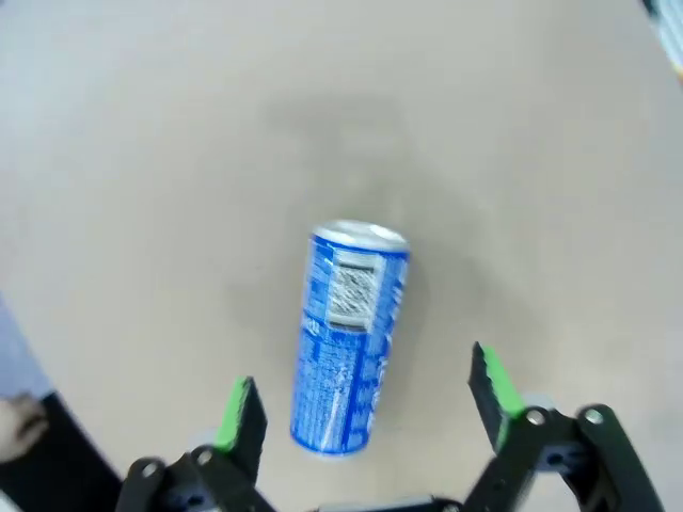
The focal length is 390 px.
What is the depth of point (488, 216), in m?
0.22
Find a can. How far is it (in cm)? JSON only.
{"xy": [356, 272], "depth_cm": 18.3}
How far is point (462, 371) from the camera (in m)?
0.24
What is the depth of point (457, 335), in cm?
23.9
